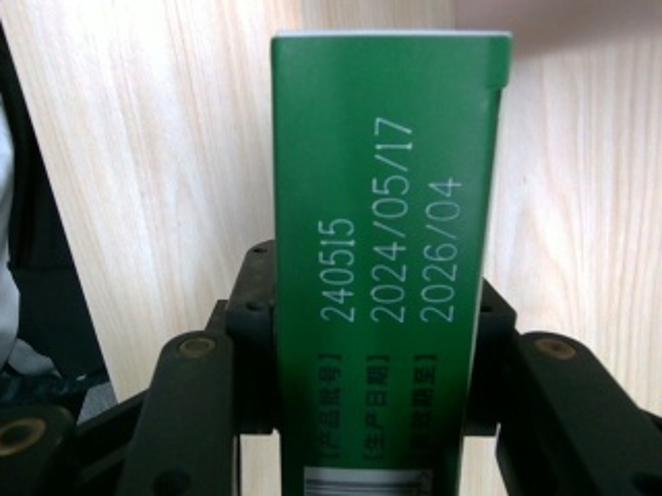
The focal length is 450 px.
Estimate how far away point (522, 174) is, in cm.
23.3
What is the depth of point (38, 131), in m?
0.216
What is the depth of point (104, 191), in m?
0.226
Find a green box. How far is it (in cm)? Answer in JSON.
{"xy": [387, 96], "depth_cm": 5.8}
